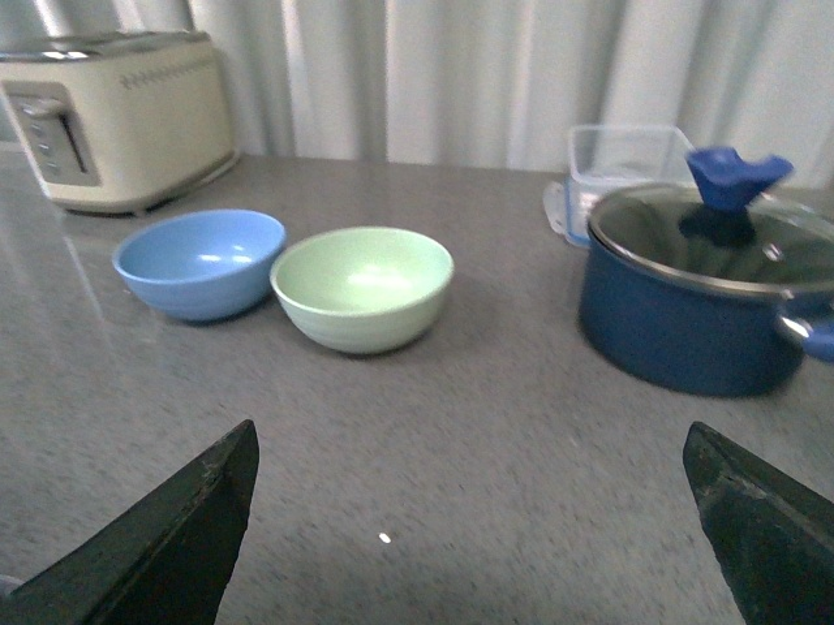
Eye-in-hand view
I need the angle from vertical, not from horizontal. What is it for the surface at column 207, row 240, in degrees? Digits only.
26

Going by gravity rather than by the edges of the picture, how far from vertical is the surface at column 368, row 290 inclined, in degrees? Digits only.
52

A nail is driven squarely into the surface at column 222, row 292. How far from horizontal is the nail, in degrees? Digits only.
16

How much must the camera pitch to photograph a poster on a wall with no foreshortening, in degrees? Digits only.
33

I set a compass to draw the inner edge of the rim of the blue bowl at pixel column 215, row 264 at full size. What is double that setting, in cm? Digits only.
12.6

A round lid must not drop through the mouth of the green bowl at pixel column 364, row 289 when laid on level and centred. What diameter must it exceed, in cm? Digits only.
12.2

